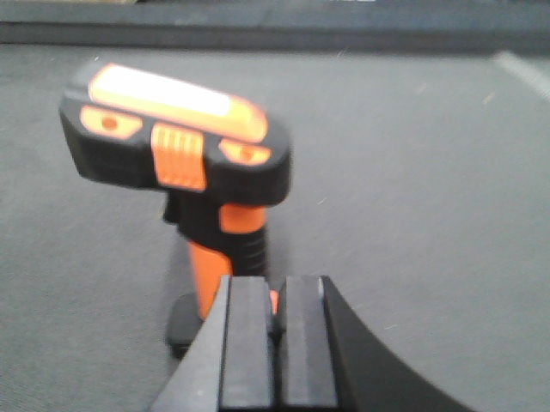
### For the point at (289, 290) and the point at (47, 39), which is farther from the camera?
Comparing the point at (47, 39) and the point at (289, 290), the more distant object is the point at (47, 39).

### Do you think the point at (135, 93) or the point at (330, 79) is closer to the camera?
Checking the point at (135, 93) against the point at (330, 79), the one with less depth is the point at (135, 93).

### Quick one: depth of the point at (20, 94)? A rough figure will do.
Seen from the camera, the point at (20, 94) lies at a depth of 623 mm.

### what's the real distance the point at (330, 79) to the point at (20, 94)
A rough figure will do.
Going straight from the point at (330, 79) to the point at (20, 94) covers 464 mm.

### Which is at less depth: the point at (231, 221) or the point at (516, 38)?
Of the point at (516, 38) and the point at (231, 221), the one nearer the lens is the point at (231, 221).

